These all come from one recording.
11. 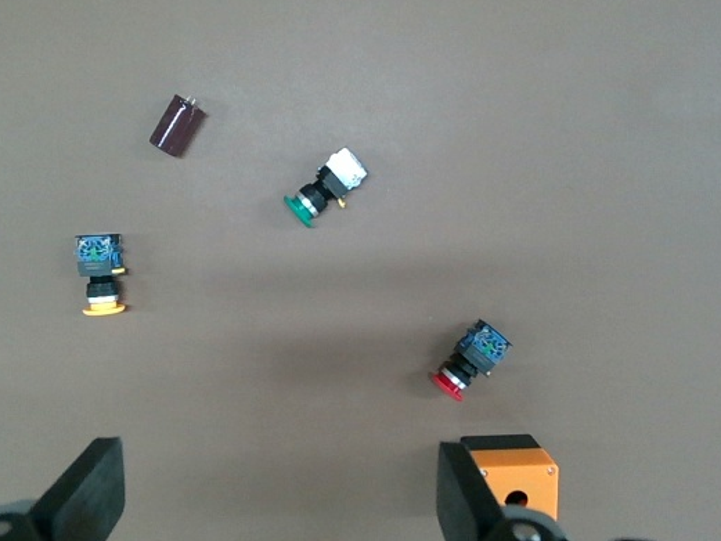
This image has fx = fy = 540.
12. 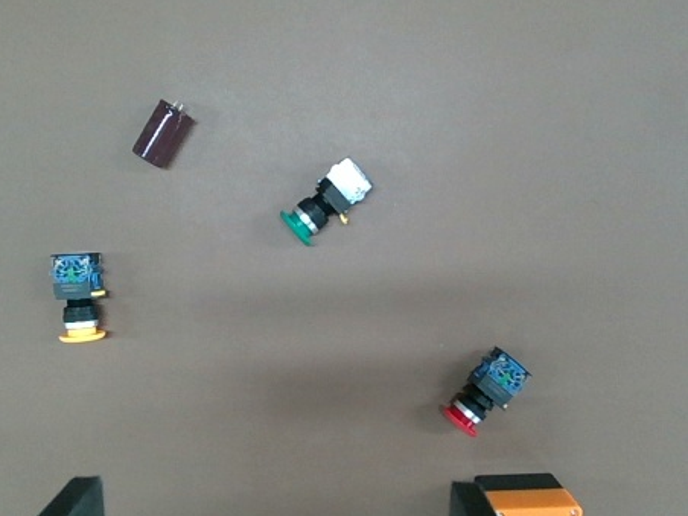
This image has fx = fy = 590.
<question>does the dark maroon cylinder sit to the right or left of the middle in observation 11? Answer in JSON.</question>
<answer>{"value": "left"}</answer>
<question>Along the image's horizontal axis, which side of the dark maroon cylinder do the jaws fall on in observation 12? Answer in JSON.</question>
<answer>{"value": "right"}</answer>
